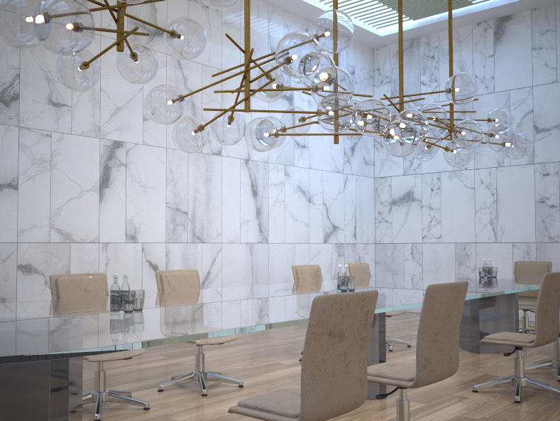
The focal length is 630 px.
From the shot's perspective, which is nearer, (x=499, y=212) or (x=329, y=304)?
(x=329, y=304)

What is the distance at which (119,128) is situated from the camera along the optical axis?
777 centimetres

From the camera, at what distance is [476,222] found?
10.7 meters

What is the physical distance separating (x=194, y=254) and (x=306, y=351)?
6025mm

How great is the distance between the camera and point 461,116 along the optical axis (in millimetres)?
10925

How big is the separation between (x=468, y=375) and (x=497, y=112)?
292 cm

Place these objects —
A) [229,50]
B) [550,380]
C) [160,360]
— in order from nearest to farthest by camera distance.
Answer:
1. [550,380]
2. [160,360]
3. [229,50]

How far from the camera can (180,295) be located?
4.74m

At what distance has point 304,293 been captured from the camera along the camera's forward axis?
16.2 feet

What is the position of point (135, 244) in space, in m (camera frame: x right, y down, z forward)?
(-1.81, 0.43, 7.88)

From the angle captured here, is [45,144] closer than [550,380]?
No

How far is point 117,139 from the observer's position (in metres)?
7.74

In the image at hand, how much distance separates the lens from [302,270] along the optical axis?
6929mm

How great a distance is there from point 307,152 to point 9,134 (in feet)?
16.7

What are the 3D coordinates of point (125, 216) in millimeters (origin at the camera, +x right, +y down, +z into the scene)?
(-1914, 75, 7776)

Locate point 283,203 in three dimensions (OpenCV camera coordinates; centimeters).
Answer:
(6, -11, 1003)

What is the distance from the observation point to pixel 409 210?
11.5m

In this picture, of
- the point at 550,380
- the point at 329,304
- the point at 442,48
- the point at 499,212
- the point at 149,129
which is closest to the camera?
the point at 329,304

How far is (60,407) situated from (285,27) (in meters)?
8.36

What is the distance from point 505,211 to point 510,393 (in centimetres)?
572

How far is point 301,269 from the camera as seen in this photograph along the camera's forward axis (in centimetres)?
693

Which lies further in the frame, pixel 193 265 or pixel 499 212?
pixel 499 212

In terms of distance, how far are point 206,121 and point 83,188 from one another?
2.21 meters
